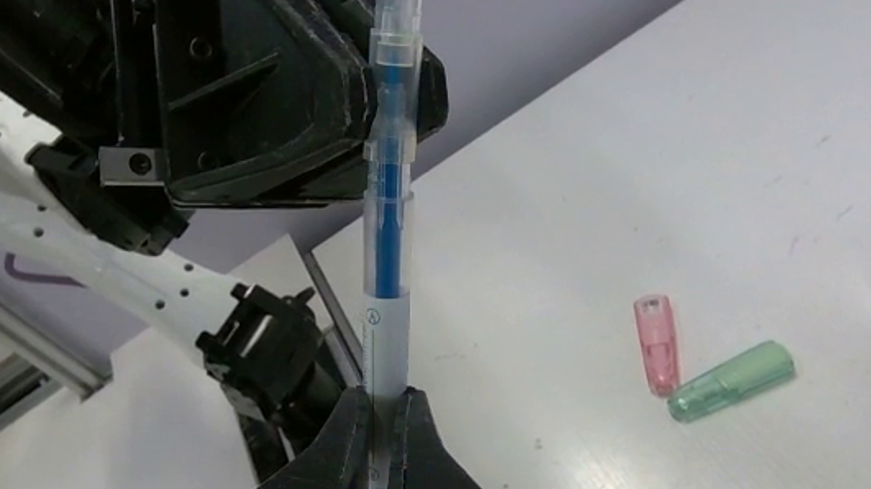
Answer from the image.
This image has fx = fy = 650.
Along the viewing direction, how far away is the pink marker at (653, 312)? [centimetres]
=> 49.0 centimetres
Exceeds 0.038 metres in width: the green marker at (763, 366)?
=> no
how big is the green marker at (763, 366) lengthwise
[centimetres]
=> 8.5 centimetres
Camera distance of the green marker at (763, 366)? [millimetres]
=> 428 millimetres
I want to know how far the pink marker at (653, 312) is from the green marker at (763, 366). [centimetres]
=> 8.9 centimetres
